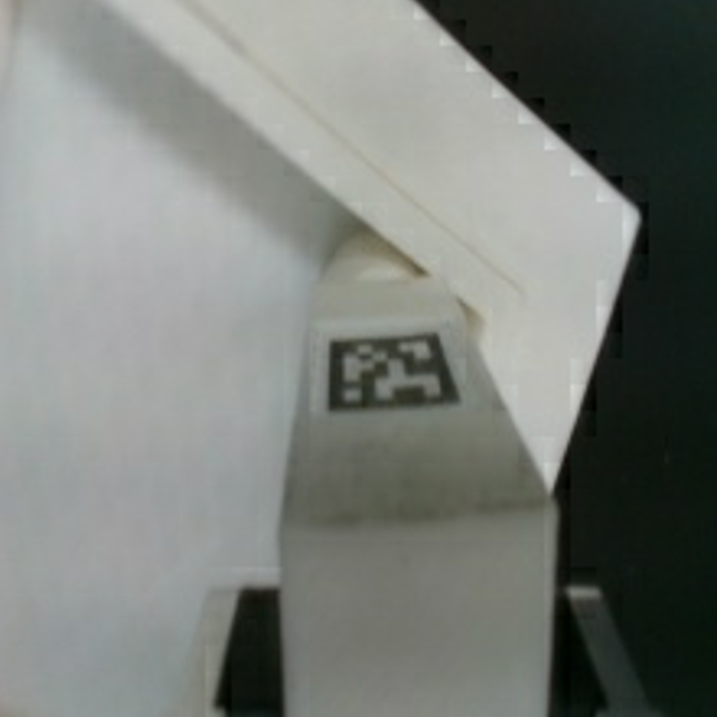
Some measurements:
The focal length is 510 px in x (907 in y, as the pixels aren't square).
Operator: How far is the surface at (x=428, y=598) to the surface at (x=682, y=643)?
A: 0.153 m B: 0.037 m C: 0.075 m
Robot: A
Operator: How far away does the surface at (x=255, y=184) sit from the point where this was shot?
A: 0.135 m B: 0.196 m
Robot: A
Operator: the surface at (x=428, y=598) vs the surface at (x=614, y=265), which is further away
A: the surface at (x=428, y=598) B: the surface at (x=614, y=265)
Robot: B
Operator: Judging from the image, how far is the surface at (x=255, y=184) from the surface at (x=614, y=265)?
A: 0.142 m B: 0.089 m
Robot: B
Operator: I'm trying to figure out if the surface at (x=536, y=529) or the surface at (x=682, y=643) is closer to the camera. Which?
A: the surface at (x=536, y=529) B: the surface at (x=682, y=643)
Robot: A
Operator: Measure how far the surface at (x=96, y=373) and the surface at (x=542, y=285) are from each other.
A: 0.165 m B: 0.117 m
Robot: B
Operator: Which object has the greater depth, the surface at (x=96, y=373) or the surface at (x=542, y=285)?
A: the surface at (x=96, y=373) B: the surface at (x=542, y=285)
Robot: A
